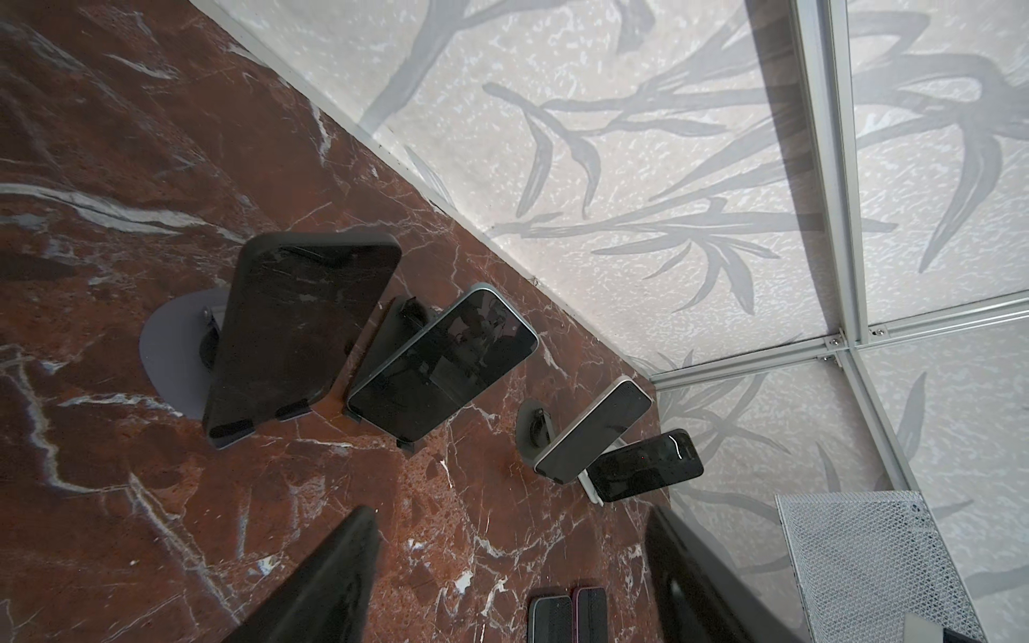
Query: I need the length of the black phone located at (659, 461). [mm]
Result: 145 mm.
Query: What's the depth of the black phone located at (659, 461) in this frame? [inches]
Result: 19.1 in.
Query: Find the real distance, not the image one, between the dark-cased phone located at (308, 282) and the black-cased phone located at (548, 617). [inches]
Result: 16.3 in.
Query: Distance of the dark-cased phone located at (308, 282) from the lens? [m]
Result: 0.162 m.
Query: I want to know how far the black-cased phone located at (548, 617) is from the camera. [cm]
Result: 39.2 cm.
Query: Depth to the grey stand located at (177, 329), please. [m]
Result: 0.230 m.
